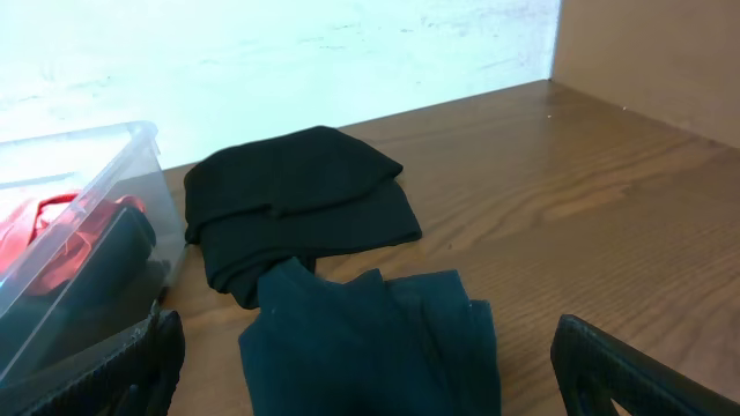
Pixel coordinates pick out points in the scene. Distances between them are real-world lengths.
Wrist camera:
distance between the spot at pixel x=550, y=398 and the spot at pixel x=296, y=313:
7.1 in
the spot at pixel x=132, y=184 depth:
12.2 in
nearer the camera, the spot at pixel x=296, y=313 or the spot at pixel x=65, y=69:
The spot at pixel x=296, y=313
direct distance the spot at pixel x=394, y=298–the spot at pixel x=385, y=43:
17.4 in
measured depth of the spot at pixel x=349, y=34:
22.0 in
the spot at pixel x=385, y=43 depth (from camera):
22.9 in
